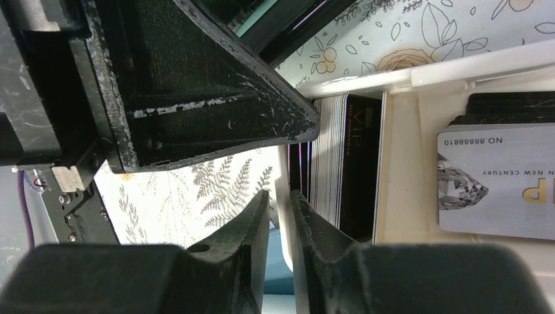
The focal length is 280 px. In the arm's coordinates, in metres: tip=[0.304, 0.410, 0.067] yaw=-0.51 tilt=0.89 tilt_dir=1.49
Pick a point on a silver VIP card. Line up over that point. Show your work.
Silver VIP card: pixel (496, 163)
Going straight down, the gripper lands at: (278, 195)
Offset right in the image ~ 0.101 m
Offset up in the image ~ 0.016 m
Image right, in the arm's axes = (cos(yaw), sin(yaw)) = (cos(-0.51), sin(-0.51)) = (0.873, -0.488)
Image up, in the arm's axes = (-sin(yaw), cos(yaw)) = (0.488, 0.873)
Move = offset right * image right + offset up * image up = 0.101 * (0.873, -0.488) + 0.016 * (0.488, 0.873) = (0.096, -0.035) m
Goal = tip + move = (0.304, 0.410) + (0.096, -0.035) = (0.400, 0.375) m
Length of the move = sqrt(0.096**2 + (-0.035)**2) = 0.102 m
Lined up to begin with (within 0.02 m)? 0.102 >= 0.02, so no
